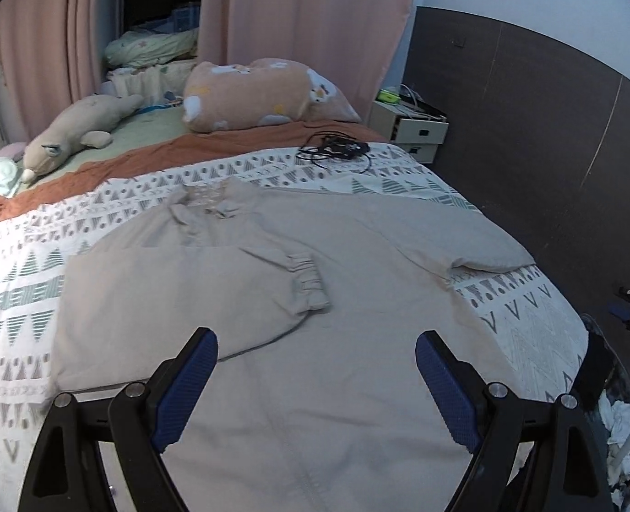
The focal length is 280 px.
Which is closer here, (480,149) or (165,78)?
(165,78)

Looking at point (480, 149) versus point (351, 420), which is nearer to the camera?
point (351, 420)

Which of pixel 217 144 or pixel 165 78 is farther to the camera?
pixel 165 78

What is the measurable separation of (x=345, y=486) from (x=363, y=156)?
76.9 centimetres

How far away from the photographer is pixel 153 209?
1.669 ft

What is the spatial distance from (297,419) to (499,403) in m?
0.284

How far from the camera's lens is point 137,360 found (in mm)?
306

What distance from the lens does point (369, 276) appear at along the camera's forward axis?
454 millimetres

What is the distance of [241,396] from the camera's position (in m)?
0.301

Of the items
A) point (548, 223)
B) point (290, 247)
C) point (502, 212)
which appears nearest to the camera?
point (290, 247)

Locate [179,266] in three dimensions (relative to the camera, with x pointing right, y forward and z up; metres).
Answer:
(-0.224, 0.428, -0.017)

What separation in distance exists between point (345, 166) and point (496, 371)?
1.951 ft

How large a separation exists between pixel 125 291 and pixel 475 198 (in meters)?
1.664

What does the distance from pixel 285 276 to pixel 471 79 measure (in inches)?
61.43

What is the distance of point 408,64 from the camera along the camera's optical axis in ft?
4.975

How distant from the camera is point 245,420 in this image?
0.281 m

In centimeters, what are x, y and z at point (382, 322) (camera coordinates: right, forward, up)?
(9.8, 39.2, -9.6)

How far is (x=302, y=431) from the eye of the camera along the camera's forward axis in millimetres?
284

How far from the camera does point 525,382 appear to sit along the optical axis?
33.4 cm

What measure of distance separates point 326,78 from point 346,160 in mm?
939

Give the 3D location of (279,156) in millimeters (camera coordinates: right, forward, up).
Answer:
(-96, 716, 266)

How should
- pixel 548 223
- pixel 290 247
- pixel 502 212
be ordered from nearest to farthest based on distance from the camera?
pixel 290 247
pixel 548 223
pixel 502 212

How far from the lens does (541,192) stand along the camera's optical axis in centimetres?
102.8
